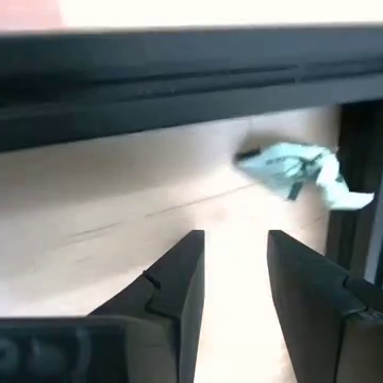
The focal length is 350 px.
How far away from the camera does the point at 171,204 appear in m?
0.105

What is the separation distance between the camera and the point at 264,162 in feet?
0.350

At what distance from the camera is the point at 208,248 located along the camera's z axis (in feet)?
0.385

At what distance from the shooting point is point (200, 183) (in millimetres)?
107

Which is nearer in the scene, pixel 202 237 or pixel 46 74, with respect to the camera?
pixel 46 74

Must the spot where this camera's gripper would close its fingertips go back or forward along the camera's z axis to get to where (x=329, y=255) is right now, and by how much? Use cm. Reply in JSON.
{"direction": "forward", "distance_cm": 3.6}

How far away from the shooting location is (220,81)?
78 mm

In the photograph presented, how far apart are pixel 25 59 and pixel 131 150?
0.123 ft

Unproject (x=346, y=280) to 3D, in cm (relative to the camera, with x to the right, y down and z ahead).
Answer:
(3.3, 1.9, 7.1)

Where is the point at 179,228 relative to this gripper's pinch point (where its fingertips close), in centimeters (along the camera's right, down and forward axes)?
(-2.0, -0.6, 0.1)

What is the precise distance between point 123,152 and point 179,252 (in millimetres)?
30

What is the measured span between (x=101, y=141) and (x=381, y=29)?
80mm

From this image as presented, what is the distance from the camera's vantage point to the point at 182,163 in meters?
0.102

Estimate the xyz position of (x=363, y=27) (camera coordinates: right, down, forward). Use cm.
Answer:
(4.4, -4.2, 8.7)

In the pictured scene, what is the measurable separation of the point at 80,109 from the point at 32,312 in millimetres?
63

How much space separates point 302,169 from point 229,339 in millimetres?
76

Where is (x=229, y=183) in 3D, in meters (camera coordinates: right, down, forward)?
(0.012, -0.003, 0.111)

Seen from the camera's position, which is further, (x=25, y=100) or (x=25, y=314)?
(x=25, y=314)

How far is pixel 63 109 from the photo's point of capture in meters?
0.067

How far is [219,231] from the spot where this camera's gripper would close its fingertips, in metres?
0.011

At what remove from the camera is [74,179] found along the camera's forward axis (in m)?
0.090

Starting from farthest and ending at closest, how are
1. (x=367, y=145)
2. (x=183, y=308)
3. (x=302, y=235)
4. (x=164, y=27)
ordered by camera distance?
1. (x=302, y=235)
2. (x=367, y=145)
3. (x=164, y=27)
4. (x=183, y=308)

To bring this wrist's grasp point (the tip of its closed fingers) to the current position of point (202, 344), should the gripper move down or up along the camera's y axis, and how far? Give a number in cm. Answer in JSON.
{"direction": "down", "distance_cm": 4.1}

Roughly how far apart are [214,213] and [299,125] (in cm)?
4.1

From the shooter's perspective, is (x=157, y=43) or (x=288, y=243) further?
(x=288, y=243)

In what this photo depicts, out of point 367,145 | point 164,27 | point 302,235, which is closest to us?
point 164,27

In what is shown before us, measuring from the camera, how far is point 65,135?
68 millimetres
